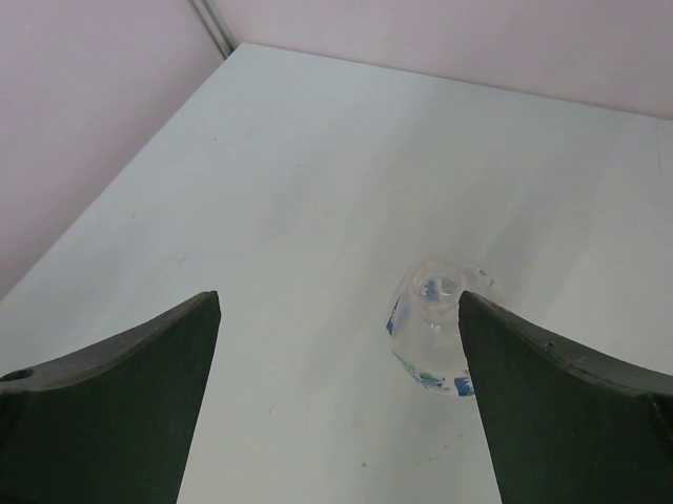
Input: At what distance from the camera does pixel 567,392 appear (cm)? Return JSON.
Output: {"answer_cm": 7.8}
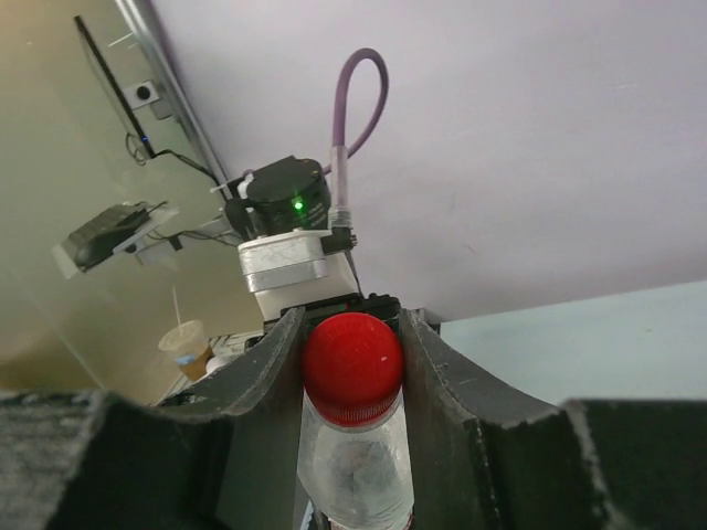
Input: At what distance from the camera does pixel 264,455 appear (cm)? Return JSON.
Output: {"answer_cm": 7.7}
